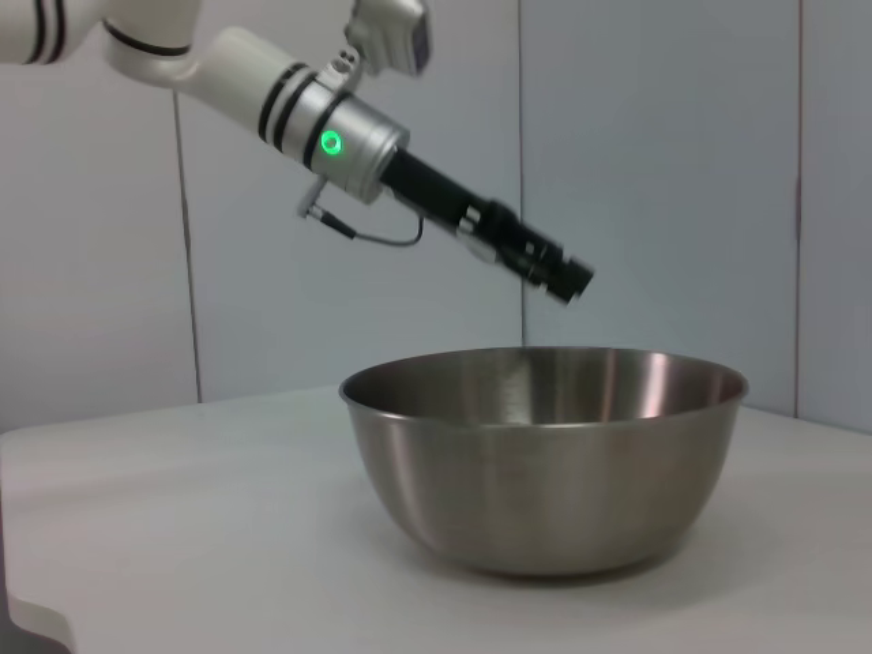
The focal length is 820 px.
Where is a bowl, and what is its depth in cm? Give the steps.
Pixel: (542, 462)
Edge pixels: (364, 461), (724, 461)
Size in the image = 724 − 364 = 360 px
Real size ≈ 17.8 cm
Depth = focal length × real size / size in the image = 820 × 17.8 / 360 = 40.5 cm
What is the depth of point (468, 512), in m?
0.387
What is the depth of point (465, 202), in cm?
51.8
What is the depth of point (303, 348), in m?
0.896
